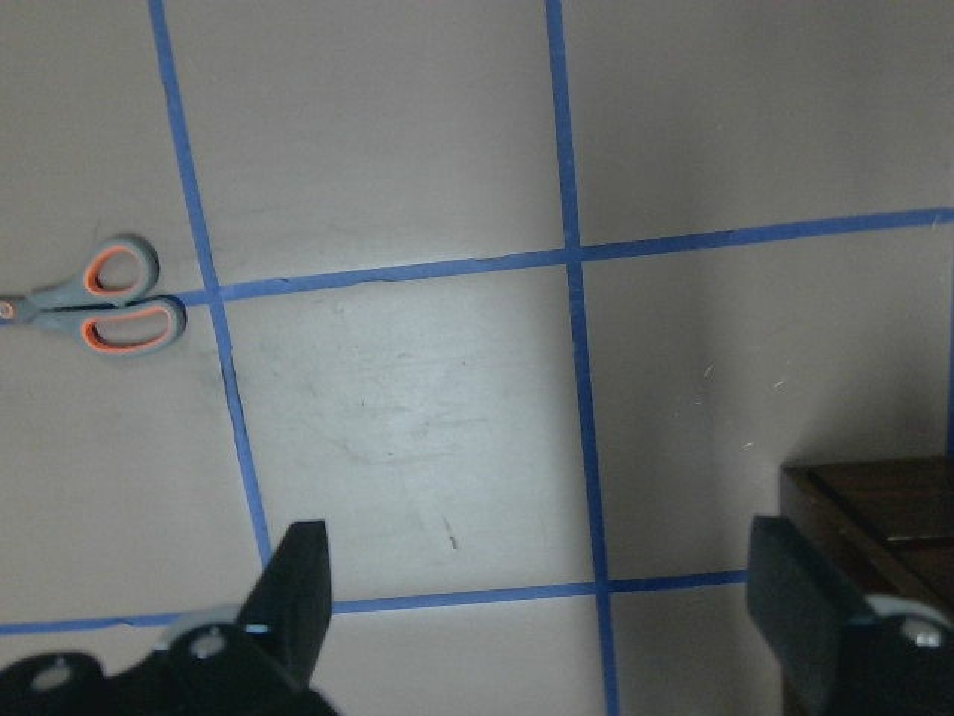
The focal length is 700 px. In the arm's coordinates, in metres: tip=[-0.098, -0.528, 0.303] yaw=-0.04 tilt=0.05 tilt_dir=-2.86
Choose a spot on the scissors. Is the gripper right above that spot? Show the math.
Scissors: pixel (81, 305)
Spot straight below the gripper: (540, 313)
Offset right in the picture ≈ -0.306 m
Offset up in the picture ≈ 0.010 m
Picture right, in the arm's axes = (cos(yaw), sin(yaw)) = (cos(-0.04), sin(-0.04)) = (0.999, -0.040)
Picture up, in the arm's axes = (-sin(yaw), cos(yaw)) = (0.040, 0.999)
Move = offset right · picture right + offset up · picture up = -0.306 · (0.999, -0.040) + 0.010 · (0.040, 0.999) = (-0.305, 0.022) m
New position = tip + move = (-0.098, -0.528) + (-0.305, 0.022) = (-0.403, -0.506) m
Length of the move = √((-0.305)² + 0.022²) = 0.306 m
Lined up (within 0.02 m)? 0.306 ≥ 0.02, so no
